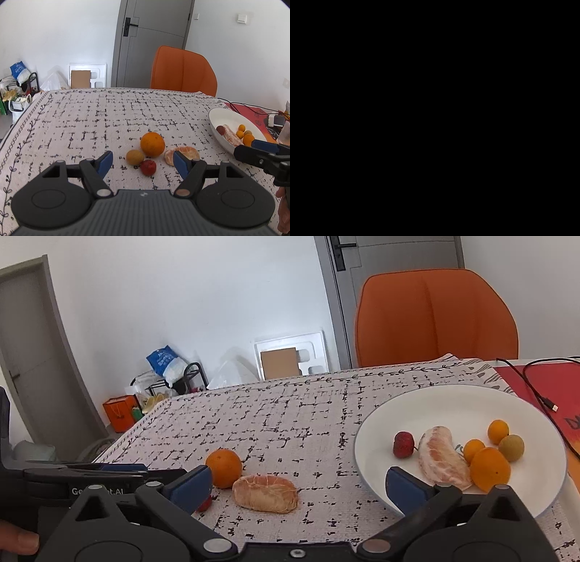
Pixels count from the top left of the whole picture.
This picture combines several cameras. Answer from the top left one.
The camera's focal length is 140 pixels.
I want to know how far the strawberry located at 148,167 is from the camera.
about 18.9 cm
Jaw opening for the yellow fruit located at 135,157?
about 2.5 cm
